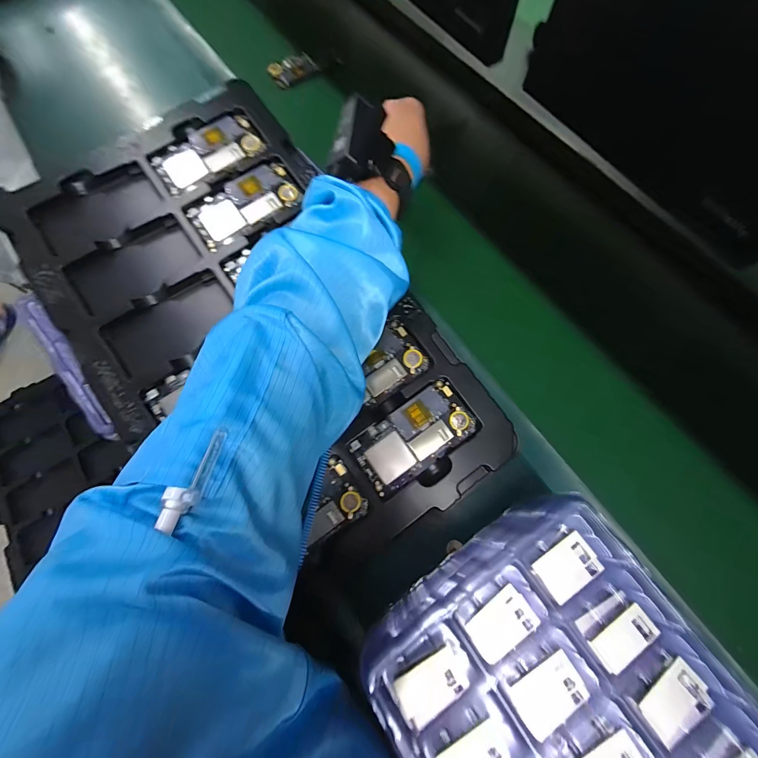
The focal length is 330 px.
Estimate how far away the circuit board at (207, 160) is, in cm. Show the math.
Edges: (159, 175), (254, 128)
Actual span ≈ 13.0 cm
Apparent span = √((254 - 159)² + (175 - 128)²) = 106 px
Distance = focal length × actual span / apparent span = 330 × 13.0 / 106 = 40.5 cm
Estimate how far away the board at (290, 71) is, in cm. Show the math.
Edges: (271, 79), (313, 60)
Actual span ≈ 8.2 cm
Apparent span = √((313 - 271)² + (79 - 60)²) = 46 px
Distance = focal length × actual span / apparent span = 330 × 8.2 / 46 = 58.8 cm
